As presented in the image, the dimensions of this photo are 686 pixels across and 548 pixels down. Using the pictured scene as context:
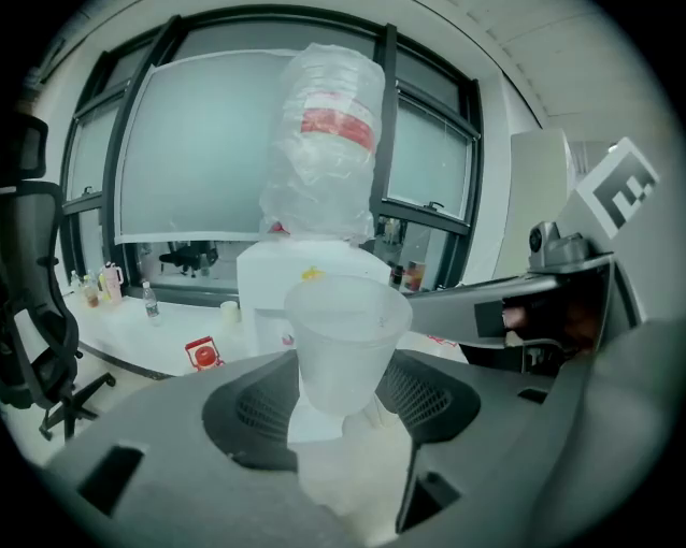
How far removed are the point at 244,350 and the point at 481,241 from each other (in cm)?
161.7

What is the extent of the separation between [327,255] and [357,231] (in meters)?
0.13

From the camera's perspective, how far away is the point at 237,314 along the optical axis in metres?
0.68

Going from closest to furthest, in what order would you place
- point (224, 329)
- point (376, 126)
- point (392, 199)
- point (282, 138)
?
point (282, 138), point (376, 126), point (224, 329), point (392, 199)

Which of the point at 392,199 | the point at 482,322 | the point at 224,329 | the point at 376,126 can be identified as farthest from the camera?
the point at 392,199

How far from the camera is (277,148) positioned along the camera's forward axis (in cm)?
24.9

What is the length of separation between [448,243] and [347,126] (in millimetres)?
1374

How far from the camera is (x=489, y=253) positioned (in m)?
0.93

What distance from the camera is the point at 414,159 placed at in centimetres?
84.8

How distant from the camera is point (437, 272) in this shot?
4.579ft

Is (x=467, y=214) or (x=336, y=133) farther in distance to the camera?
(x=467, y=214)

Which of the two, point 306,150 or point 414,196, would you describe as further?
point 414,196

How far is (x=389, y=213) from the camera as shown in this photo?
0.88 metres

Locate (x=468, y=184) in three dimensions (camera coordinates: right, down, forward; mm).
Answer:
(995, -713, 998)

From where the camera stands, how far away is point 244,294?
268 millimetres

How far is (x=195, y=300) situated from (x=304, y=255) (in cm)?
93.4

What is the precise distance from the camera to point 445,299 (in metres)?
0.08

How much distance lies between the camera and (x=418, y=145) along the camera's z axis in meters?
0.82

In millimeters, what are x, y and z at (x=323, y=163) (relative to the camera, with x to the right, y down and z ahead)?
(-36, -199, 258)

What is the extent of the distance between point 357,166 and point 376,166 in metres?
0.62

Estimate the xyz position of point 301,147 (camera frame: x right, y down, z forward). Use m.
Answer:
(-0.075, -0.228, 0.244)

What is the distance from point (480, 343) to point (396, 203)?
0.94 meters

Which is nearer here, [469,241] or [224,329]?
[224,329]
